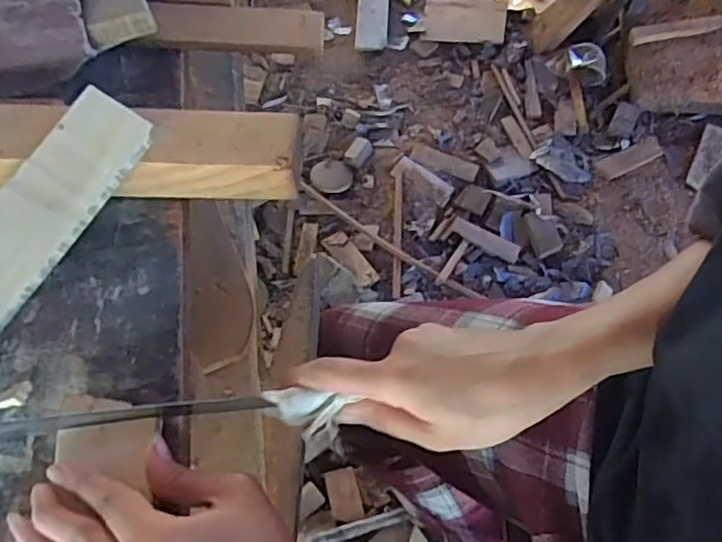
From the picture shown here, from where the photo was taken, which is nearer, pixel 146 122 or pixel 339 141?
pixel 146 122

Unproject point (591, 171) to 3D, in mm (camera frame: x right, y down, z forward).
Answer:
(478, -205, 1255)

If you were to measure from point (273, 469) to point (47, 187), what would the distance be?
0.24 meters

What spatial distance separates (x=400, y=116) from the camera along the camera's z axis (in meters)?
1.38

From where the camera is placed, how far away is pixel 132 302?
0.40 m

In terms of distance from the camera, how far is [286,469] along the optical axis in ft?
1.54

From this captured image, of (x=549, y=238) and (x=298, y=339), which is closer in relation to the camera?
(x=298, y=339)

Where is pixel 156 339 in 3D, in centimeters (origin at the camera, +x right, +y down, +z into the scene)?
(-11.8, 4.0, 38.5)

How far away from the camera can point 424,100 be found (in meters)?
1.41

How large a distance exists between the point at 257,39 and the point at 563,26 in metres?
1.13

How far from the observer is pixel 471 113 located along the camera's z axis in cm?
135.7

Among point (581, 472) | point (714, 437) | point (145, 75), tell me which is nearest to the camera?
point (714, 437)

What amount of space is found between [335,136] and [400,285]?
389 millimetres

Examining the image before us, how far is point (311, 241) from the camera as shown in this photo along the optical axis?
1.26m

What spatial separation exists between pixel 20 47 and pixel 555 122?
3.595 ft

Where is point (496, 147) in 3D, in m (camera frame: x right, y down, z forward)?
(0.285, -0.257, 1.294)

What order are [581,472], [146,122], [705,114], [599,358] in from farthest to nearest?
[705,114]
[581,472]
[146,122]
[599,358]

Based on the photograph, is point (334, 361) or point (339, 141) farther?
point (339, 141)

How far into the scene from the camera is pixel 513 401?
322mm

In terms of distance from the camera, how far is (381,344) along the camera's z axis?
613 mm

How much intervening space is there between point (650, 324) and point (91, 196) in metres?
0.33

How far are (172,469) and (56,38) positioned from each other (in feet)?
0.96

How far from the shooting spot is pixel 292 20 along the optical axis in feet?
1.66
